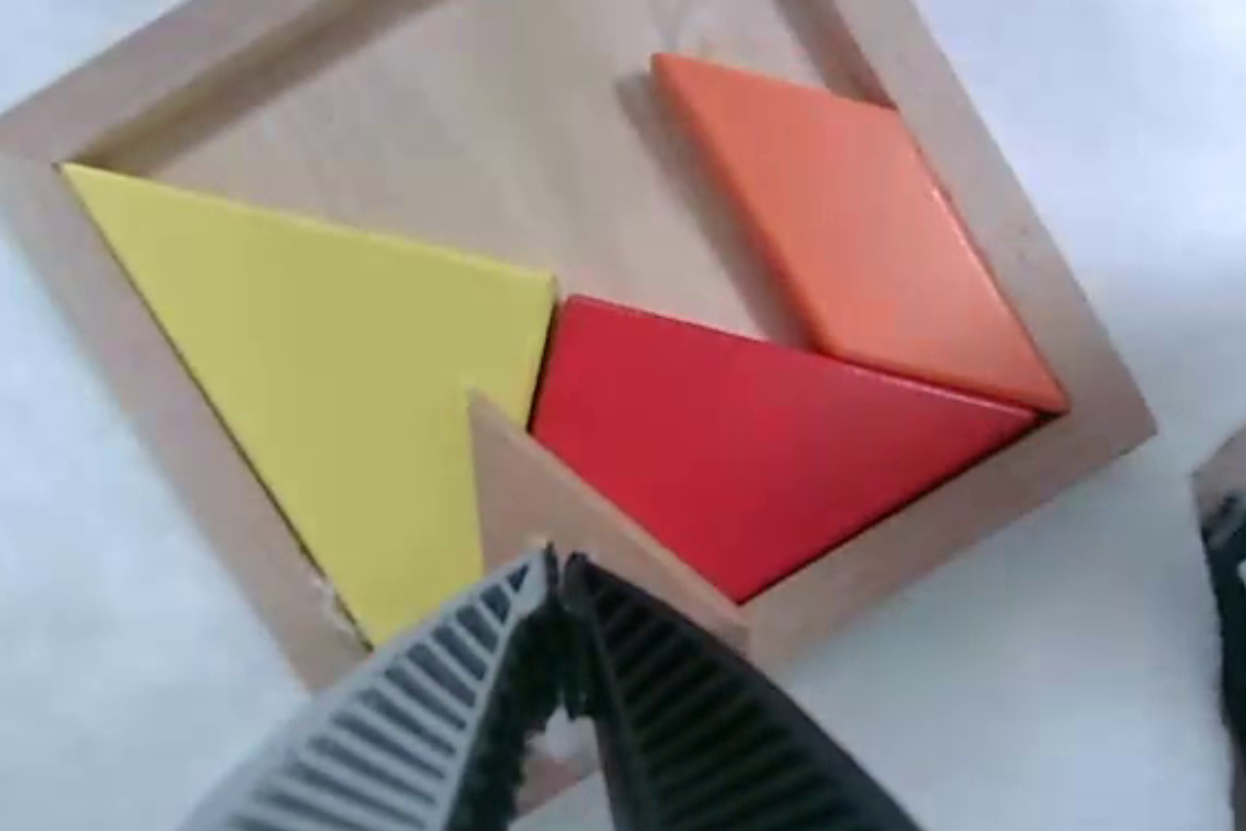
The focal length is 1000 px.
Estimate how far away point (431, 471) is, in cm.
13.7
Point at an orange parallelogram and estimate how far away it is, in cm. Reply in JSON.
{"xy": [849, 233], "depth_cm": 13.6}
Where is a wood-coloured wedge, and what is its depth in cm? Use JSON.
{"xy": [575, 518], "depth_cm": 13.5}
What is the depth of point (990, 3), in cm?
14.5
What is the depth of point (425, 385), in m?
0.137
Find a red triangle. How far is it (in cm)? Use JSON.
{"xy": [761, 440], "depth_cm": 13.7}
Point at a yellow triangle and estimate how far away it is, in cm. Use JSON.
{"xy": [332, 350], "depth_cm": 13.6}
